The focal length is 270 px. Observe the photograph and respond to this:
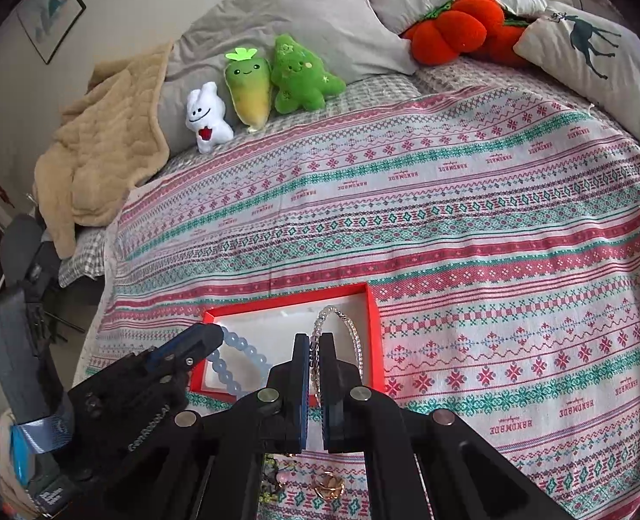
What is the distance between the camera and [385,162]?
35.7 cm

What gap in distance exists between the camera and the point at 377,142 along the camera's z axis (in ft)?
1.211

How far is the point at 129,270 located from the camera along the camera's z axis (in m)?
0.493

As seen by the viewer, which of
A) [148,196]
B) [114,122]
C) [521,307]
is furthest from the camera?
[114,122]

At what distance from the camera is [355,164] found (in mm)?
374

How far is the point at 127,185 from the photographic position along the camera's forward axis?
0.613m

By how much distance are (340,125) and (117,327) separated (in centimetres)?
54.5

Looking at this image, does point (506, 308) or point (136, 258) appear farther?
point (136, 258)

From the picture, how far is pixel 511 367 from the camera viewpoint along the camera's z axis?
0.571ft

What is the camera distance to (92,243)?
79.3cm

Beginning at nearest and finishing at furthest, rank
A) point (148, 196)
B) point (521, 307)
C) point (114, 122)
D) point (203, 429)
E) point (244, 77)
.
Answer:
point (203, 429), point (521, 307), point (244, 77), point (148, 196), point (114, 122)

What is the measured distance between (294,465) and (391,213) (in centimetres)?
30.1

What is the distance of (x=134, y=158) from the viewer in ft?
2.339

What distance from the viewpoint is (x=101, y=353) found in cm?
38.5

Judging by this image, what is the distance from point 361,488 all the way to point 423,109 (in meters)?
0.501

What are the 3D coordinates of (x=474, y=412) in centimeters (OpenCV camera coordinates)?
(13.0, 12.5, 16.9)

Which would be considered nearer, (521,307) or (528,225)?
(521,307)

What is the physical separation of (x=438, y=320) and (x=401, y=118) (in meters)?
0.311

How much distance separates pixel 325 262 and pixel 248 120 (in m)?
0.480

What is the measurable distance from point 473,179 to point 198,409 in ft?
1.466

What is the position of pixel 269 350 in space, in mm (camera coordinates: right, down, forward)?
(-48, 85, 240)

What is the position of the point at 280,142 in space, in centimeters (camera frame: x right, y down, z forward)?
(-6.9, -20.9, 44.1)

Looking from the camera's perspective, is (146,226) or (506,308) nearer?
(506,308)
